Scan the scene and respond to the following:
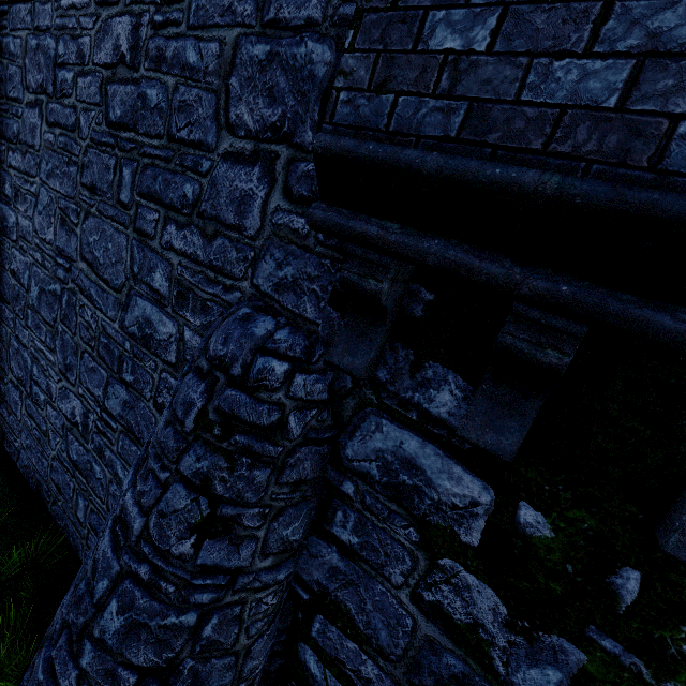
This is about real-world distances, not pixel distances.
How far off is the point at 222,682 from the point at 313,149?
382 centimetres

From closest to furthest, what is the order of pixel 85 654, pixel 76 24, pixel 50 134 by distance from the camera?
pixel 85 654 → pixel 76 24 → pixel 50 134

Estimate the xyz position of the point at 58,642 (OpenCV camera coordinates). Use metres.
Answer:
(-2.24, 2.36, 2.70)

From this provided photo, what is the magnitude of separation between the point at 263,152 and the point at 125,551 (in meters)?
3.35

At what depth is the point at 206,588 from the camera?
247 centimetres

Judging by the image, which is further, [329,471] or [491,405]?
[329,471]

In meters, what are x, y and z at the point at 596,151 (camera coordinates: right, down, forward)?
(1.02, -0.77, 1.37)

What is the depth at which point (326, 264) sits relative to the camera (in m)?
2.68

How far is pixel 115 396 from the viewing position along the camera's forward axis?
15.1 ft

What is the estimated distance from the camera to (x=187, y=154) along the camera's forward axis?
3.47m

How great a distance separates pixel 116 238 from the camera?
4312 mm

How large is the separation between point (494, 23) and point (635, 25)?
1.78ft

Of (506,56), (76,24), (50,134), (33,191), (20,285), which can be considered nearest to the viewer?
(506,56)

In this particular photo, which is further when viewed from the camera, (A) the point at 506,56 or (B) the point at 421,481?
(B) the point at 421,481

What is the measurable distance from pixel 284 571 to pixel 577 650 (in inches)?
77.9

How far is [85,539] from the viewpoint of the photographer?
215 inches

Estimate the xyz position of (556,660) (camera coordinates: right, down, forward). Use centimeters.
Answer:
(125, 186, 201)

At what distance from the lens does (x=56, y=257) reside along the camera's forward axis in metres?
5.29

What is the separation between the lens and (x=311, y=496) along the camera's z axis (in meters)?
2.78

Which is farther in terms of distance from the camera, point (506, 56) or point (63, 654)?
point (63, 654)

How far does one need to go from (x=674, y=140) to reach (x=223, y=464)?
288 centimetres

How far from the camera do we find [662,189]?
4.19 feet

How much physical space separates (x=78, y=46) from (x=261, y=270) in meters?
4.44
